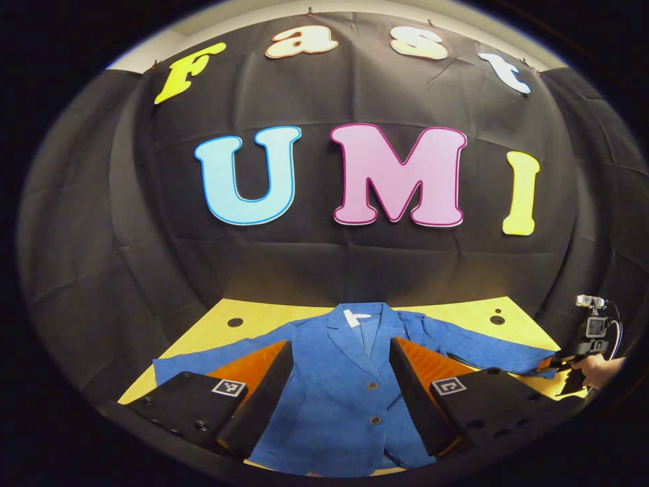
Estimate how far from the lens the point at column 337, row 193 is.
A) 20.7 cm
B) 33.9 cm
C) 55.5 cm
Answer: C) 55.5 cm
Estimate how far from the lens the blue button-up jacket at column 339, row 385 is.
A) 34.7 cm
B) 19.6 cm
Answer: A) 34.7 cm
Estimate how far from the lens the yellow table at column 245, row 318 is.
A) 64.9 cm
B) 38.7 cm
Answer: A) 64.9 cm
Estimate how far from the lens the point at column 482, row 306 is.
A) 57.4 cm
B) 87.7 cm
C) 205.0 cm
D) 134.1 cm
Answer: A) 57.4 cm
